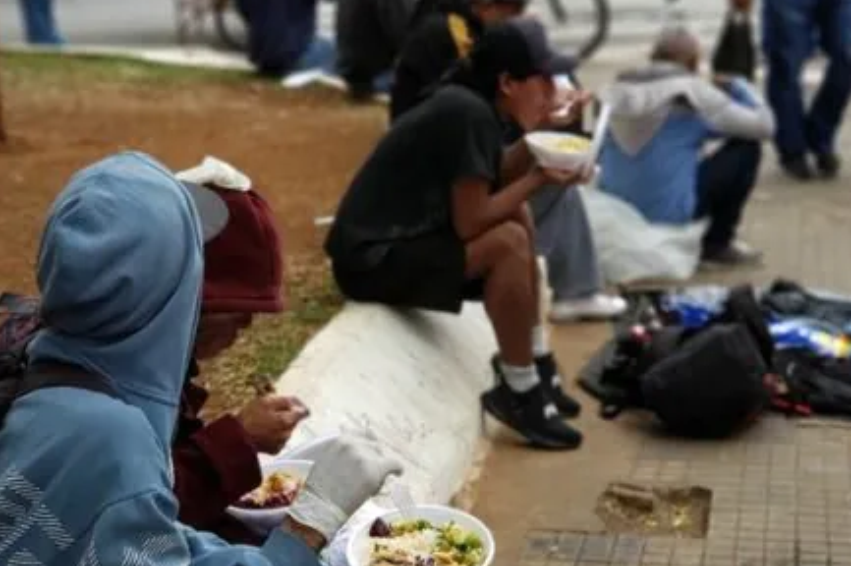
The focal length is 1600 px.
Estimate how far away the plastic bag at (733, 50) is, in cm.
925.0
